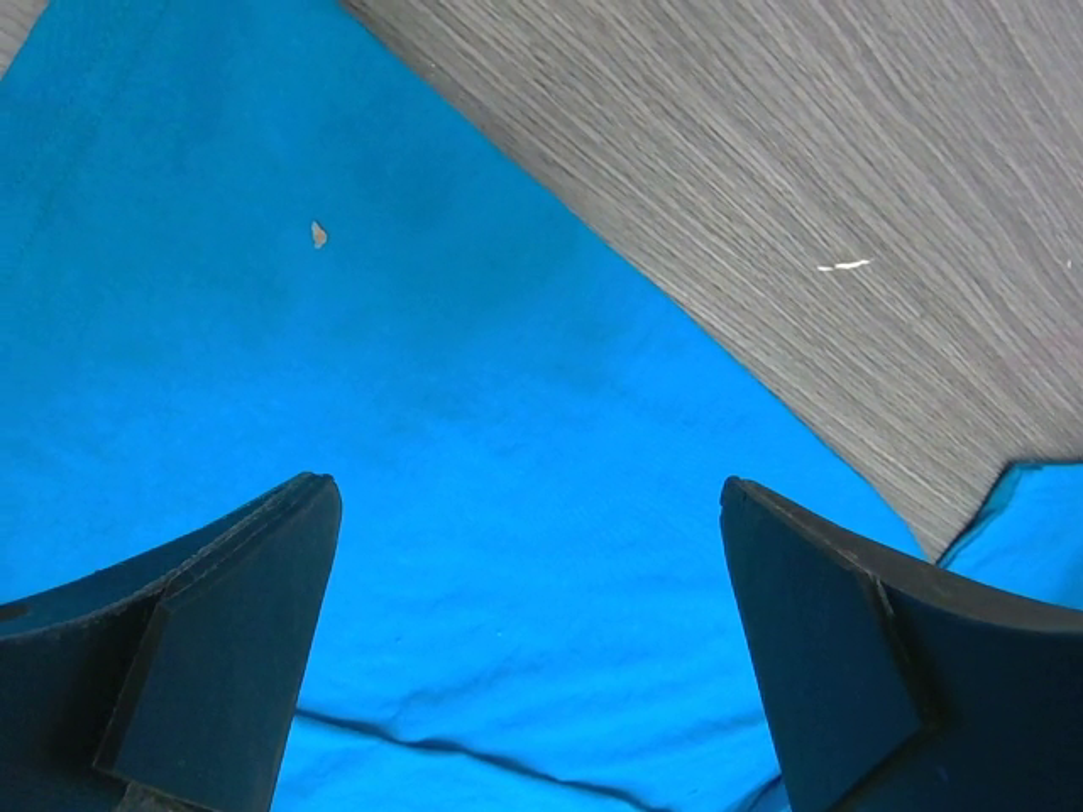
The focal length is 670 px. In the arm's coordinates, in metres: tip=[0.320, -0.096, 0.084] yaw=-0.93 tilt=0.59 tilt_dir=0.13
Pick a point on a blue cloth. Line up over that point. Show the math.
Blue cloth: pixel (528, 427)
Going straight down, the gripper lands at: (462, 393)
Offset right in the image ≈ 0.021 m
Offset up in the image ≈ -0.013 m
Image right, in the arm's axes = (cos(yaw), sin(yaw)) = (cos(-0.93), sin(-0.93)) = (0.598, -0.802)
Image up, in the arm's axes = (-sin(yaw), cos(yaw)) = (0.802, 0.598)
Move = offset right · image right + offset up · image up = 0.021 · (0.598, -0.802) + (-0.013) · (0.802, 0.598) = (0.002, -0.025) m
Target = tip + move = (0.320, -0.096) + (0.002, -0.025) = (0.322, -0.121) m
Length of the move = √(0.002² + (-0.025)²) = 0.025 m
Lined up already (within 0.02 m)? 0.025 ≥ 0.02, so no
